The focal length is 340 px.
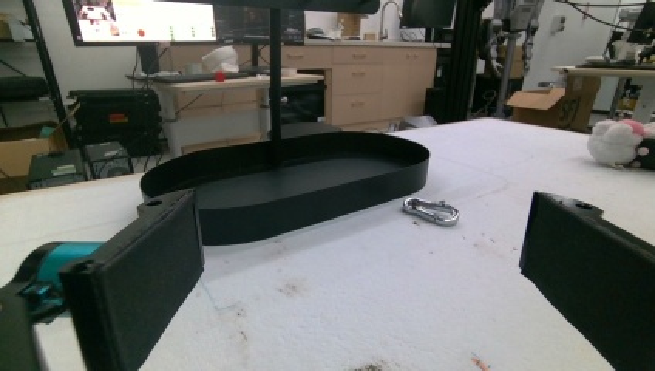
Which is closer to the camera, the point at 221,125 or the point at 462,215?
the point at 462,215

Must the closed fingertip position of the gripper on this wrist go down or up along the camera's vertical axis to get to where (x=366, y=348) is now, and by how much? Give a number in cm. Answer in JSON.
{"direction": "down", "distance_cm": 7.2}

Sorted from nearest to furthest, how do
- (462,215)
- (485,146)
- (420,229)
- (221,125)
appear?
(420,229)
(462,215)
(485,146)
(221,125)

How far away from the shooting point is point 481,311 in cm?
18.5

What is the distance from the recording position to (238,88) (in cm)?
143.1

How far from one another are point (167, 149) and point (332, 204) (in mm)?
2685

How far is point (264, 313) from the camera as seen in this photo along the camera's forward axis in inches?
7.21

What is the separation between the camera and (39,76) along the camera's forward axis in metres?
2.306

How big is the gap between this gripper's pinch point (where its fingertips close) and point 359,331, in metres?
0.090

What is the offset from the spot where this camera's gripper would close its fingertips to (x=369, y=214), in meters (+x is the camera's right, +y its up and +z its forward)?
(0.027, -0.018, 0.181)

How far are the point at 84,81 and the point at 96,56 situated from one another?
20.2 cm

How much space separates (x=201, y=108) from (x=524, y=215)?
7.476 ft

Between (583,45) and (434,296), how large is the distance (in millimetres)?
5365

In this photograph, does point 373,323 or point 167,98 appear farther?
point 167,98

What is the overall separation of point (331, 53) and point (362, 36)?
51.8cm

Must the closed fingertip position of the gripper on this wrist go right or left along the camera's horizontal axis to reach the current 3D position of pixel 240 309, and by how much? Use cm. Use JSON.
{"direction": "left", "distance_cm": 5.8}

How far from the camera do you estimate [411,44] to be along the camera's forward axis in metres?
3.182

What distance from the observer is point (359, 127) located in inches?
125.95

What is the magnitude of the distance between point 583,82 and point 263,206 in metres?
2.506

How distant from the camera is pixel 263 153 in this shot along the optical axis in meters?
0.391

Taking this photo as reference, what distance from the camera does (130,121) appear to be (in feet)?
7.869

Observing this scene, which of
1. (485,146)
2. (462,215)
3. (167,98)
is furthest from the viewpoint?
(167,98)

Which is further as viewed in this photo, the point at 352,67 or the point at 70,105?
the point at 352,67

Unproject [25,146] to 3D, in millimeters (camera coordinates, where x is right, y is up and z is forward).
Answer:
(-1658, 214, 1823)

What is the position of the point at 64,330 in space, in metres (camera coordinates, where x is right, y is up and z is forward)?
(-0.136, -0.075, 0.171)

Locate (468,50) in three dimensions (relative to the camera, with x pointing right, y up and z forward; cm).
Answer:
(59.3, 56.8, 140.3)

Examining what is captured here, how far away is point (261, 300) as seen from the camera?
0.192 meters
